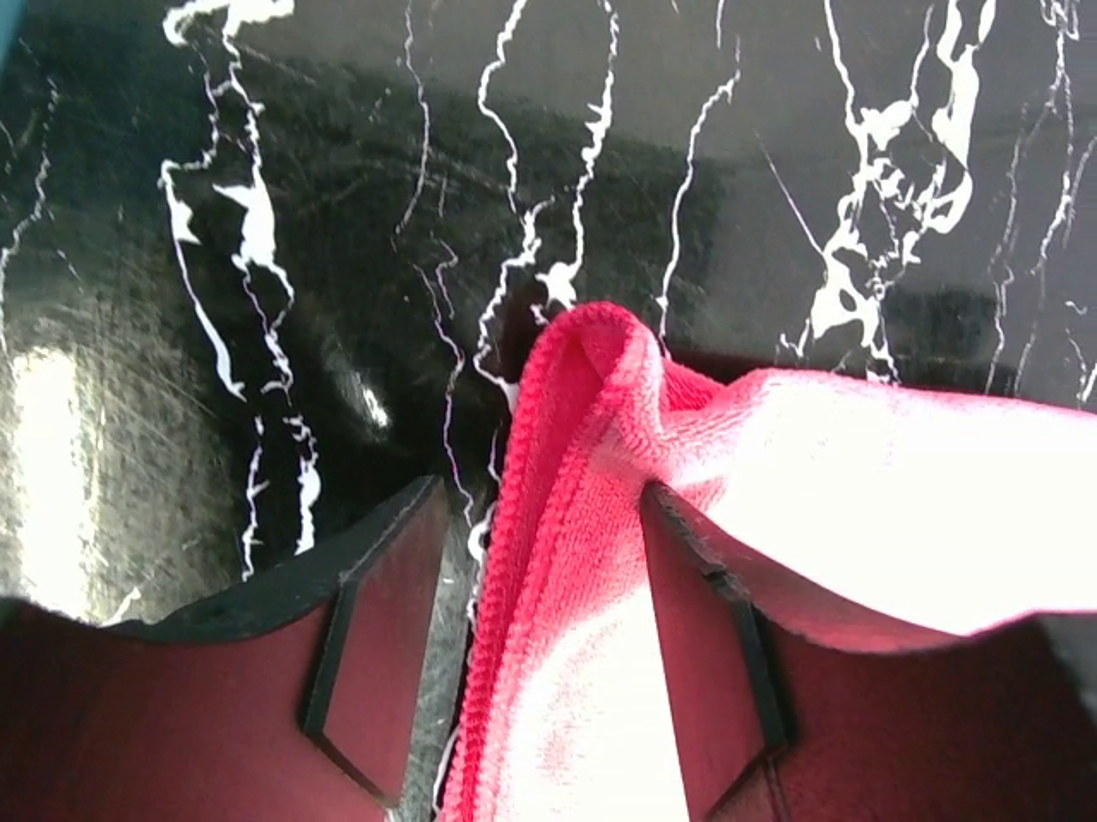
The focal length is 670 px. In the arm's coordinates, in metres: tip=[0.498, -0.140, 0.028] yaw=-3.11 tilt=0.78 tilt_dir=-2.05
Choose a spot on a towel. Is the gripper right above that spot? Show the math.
Towel: at (938, 509)
Spot straight below the gripper: (542, 504)
Offset right in the image ≈ 0.141 m
Offset up in the image ≈ -0.020 m
Image right, in the arm's axes = (cos(yaw), sin(yaw)) = (cos(-3.11), sin(-3.11)) = (-1.000, -0.032)
Image up, in the arm's axes = (-sin(yaw), cos(yaw)) = (0.032, -1.000)
Move = offset right * image right + offset up * image up = 0.141 * (-1.000, -0.032) + (-0.020) * (0.032, -1.000) = (-0.142, 0.015) m
New position = tip + move = (0.498, -0.140) + (-0.142, 0.015) = (0.356, -0.125) m
Length of the move = sqrt((-0.142)^2 + 0.015^2) = 0.143 m
Lined up (within 0.02 m)? 0.143 >= 0.02, so no
